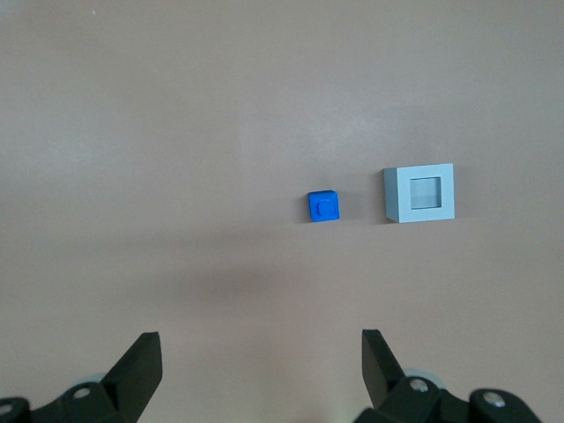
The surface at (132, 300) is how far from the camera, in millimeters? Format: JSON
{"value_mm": 657}

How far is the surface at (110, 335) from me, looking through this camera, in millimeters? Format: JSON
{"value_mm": 665}

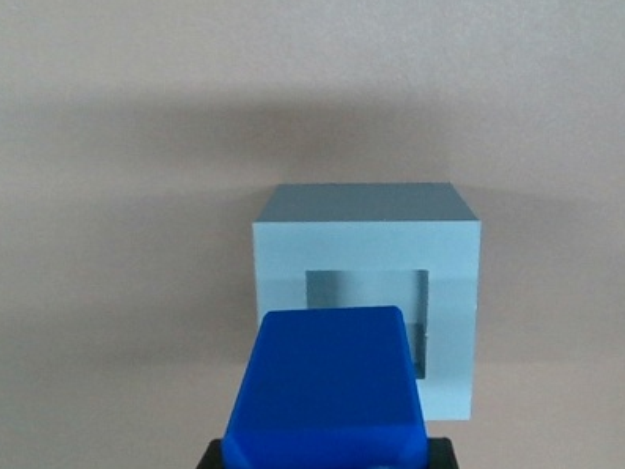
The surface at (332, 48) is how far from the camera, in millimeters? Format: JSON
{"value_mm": 298}

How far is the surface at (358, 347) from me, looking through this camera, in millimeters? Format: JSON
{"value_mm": 170}

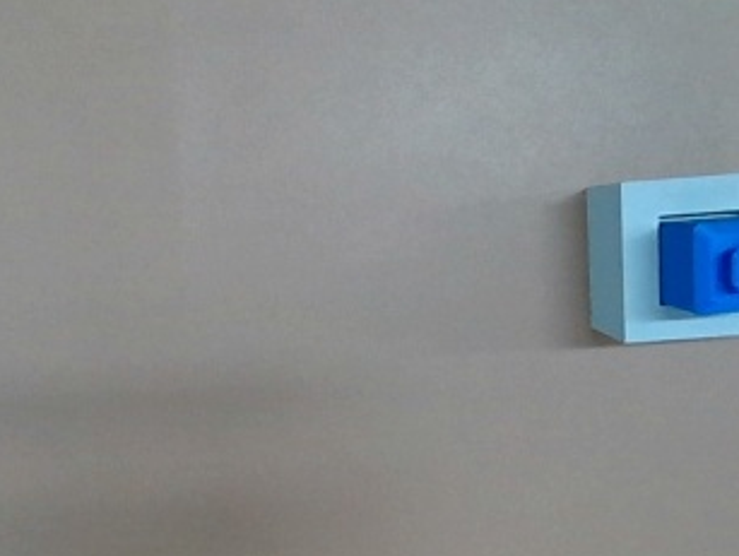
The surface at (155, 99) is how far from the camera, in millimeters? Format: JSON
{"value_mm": 598}

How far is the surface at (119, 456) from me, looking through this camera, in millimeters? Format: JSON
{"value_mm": 608}

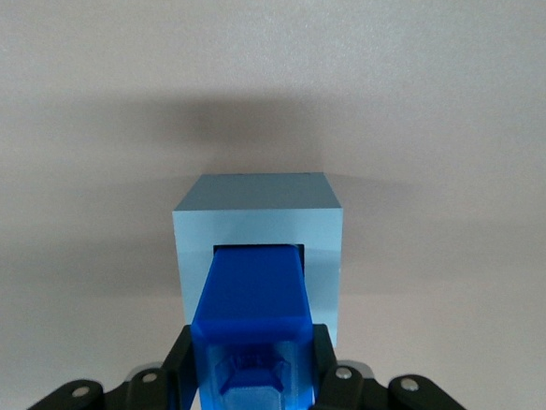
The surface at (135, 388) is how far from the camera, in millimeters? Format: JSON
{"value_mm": 101}

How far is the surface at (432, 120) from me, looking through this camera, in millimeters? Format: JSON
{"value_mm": 253}

